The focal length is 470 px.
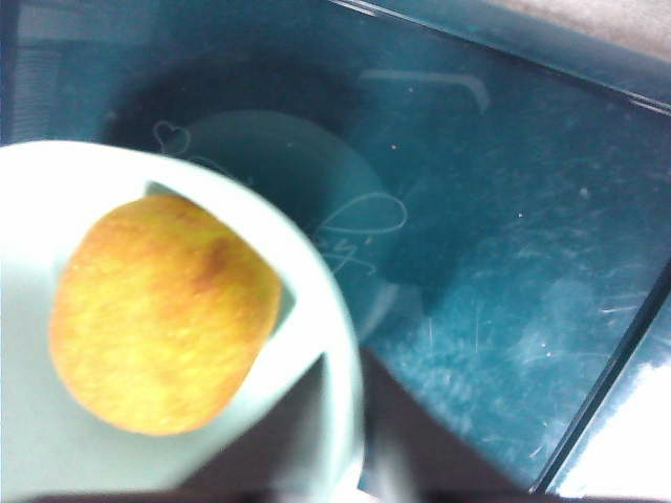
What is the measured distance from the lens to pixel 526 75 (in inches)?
4.94

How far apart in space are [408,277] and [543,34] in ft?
0.248

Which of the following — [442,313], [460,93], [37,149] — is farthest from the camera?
[442,313]

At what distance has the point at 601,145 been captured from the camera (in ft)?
0.420

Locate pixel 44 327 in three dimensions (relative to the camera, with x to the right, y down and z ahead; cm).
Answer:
(-9.1, 2.4, 14.5)

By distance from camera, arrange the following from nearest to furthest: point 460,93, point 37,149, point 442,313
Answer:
point 37,149, point 460,93, point 442,313

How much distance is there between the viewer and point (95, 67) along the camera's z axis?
14.3 cm

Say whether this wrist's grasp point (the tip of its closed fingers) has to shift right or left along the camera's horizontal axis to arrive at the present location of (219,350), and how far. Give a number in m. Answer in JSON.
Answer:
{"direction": "left", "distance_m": 0.032}

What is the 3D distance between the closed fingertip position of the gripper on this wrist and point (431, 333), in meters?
0.041

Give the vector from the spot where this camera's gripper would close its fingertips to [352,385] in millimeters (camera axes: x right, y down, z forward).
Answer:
(1, 0, -19)

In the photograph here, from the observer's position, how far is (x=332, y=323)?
11.4cm

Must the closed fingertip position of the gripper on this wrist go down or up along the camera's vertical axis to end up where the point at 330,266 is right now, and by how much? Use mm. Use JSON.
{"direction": "up", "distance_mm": 24}

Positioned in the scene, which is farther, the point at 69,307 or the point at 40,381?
the point at 40,381

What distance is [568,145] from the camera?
5.09 inches

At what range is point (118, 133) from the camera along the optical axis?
0.486 ft

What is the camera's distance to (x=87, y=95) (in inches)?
5.75

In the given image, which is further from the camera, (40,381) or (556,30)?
(40,381)

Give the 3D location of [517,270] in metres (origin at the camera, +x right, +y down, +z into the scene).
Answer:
(0.052, 0.006, 0.142)

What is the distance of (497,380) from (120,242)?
12.0cm

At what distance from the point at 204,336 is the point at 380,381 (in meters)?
0.045

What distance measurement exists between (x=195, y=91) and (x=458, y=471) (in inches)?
4.82

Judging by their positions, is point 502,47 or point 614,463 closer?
point 502,47

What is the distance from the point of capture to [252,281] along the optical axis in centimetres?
12.1

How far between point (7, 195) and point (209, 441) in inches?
3.70

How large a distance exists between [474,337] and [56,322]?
0.395 feet

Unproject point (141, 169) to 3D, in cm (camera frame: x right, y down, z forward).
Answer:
(-5.1, -2.0, 11.9)

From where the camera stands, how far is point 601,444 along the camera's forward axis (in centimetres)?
15.8
